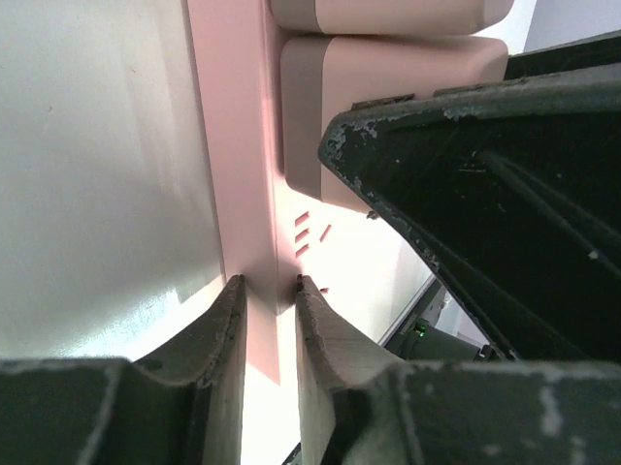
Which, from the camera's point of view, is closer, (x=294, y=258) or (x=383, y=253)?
(x=294, y=258)

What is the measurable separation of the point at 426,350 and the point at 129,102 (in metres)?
0.357

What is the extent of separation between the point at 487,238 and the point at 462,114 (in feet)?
0.078

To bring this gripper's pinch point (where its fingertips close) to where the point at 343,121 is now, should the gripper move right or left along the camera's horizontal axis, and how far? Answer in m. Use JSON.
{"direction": "right", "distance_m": 0.021}

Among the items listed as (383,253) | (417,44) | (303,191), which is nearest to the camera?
(417,44)

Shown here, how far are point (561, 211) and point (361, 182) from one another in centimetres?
3.9

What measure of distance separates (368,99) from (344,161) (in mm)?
15

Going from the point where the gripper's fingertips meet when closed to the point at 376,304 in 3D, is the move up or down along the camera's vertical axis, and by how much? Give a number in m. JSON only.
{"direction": "down", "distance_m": 0.036}

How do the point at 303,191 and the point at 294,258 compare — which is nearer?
the point at 303,191

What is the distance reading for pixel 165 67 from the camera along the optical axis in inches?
4.23

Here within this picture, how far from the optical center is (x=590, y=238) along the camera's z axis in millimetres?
71

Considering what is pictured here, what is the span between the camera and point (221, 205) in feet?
0.452

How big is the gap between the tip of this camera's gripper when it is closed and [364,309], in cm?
16.0

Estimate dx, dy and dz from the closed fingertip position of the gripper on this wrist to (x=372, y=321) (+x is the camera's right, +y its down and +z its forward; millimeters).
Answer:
(61, 50, 176)

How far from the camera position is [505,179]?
7.6cm

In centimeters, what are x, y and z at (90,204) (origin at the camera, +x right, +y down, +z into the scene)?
(-5.6, -0.7, 10.2)

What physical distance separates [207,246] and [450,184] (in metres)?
0.090

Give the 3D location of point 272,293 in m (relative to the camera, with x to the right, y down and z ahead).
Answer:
(-0.013, 0.021, 0.141)

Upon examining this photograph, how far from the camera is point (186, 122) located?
0.392 feet

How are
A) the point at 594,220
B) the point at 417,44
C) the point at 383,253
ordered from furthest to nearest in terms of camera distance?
the point at 383,253 > the point at 417,44 > the point at 594,220

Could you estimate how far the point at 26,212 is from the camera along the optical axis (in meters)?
0.089

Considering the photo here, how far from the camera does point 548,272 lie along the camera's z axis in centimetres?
7.7

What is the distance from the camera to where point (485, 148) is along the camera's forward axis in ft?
0.248

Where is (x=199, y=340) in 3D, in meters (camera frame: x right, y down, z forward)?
(-0.023, 0.023, 0.086)

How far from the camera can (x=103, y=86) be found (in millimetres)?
95

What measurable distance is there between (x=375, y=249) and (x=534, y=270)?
0.188 meters

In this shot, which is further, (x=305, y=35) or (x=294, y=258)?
(x=294, y=258)
